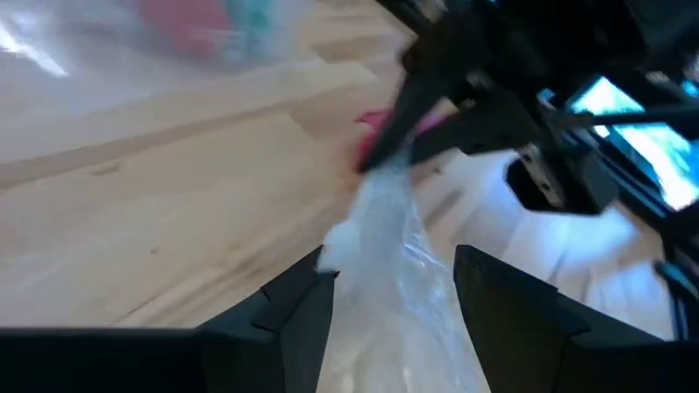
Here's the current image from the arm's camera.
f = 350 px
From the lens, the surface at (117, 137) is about 220 mm away.
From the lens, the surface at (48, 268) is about 161 mm away.
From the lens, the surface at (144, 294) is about 172 mm away.
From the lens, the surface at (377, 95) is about 405 mm away.
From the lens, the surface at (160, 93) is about 259 mm away.
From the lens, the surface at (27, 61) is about 224 mm away.
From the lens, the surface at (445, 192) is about 342 mm away.
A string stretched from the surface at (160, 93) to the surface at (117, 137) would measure 56 mm.
